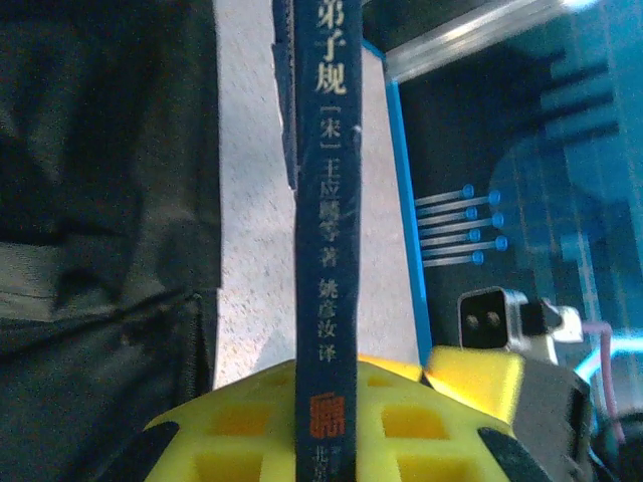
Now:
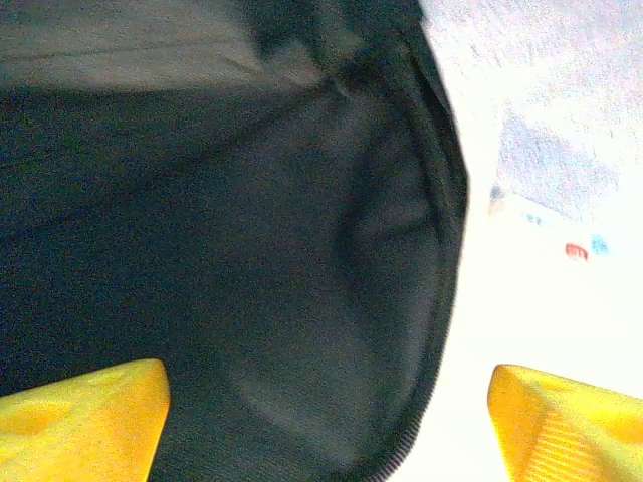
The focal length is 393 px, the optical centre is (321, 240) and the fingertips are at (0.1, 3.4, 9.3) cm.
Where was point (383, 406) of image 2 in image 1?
out of view
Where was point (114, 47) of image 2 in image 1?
out of view
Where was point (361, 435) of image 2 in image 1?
out of view
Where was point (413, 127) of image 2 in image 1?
[178, 375]
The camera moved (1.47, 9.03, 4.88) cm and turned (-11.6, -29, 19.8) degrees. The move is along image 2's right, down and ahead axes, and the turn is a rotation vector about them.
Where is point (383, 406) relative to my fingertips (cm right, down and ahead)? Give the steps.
In image 1: out of view, so can't triangulate
Depth by eye ≈ 15.9 cm
Right of the camera = (x − centre x) × depth / focal length = (383 − 321) × 15.9 / 393 = 2.5 cm
Down from the camera = (y − centre y) × depth / focal length = (406 − 240) × 15.9 / 393 = 6.7 cm
Offset = (right, down, depth) − fingertips = (2.5, 6.7, 15.9) − (0.1, 3.4, 9.3) = (2.4, 3.3, 6.6) cm
Between the fingers? no
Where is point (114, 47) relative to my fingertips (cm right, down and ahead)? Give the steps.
In image 1: out of view, so can't triangulate
Depth by eye ≈ 14.7 cm
Right of the camera ≈ -7.9 cm
Down from the camera ≈ -7.3 cm
Offset = (right, down, depth) − fingertips = (-7.9, -7.3, 14.7) − (0.1, 3.4, 9.3) = (-8.0, -10.7, 5.4) cm
Between the fingers? no
